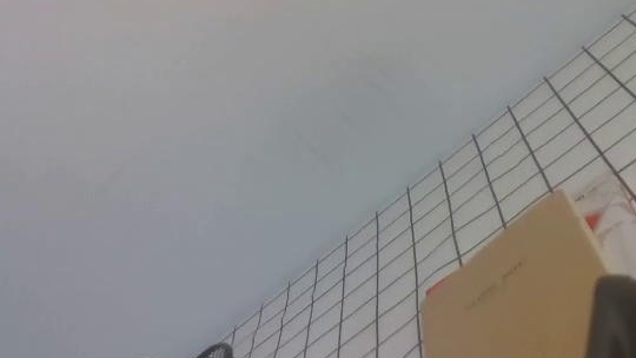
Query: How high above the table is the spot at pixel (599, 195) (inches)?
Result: Its height is 0.6 inches.
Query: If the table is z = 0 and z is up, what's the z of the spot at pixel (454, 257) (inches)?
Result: Its height is 0.0 inches.
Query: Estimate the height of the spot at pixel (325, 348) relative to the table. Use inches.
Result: It's 0.0 inches up.
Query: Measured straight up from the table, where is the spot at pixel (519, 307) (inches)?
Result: Its height is 1.1 inches.
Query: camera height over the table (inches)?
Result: The camera is at 11.1 inches.
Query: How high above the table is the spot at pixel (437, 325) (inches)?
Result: It's 1.0 inches up.
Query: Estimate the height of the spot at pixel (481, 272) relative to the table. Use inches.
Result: Its height is 1.1 inches.
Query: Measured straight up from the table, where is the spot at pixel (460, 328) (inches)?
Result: Its height is 1.0 inches.
